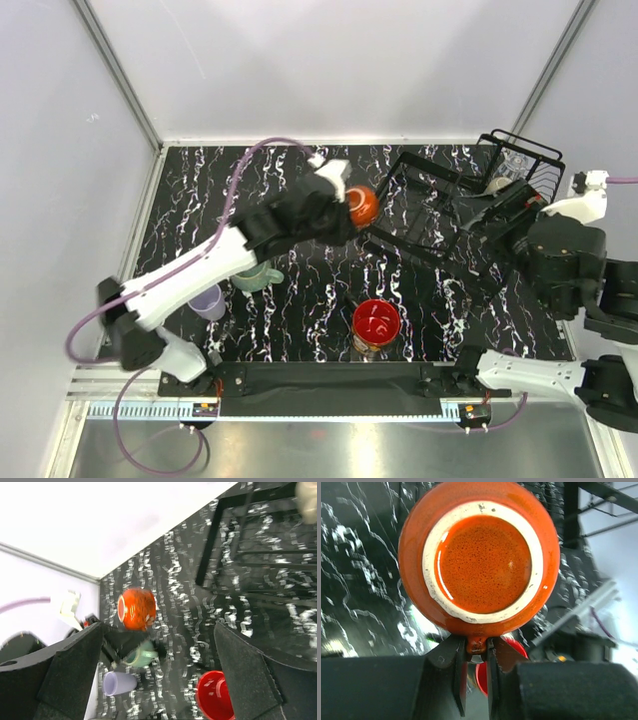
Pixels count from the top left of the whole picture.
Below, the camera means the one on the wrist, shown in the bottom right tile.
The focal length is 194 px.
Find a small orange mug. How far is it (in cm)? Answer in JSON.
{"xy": [479, 556], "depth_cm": 8.3}
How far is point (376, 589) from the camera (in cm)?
34.2
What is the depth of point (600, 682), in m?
0.032
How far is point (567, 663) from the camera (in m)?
0.034
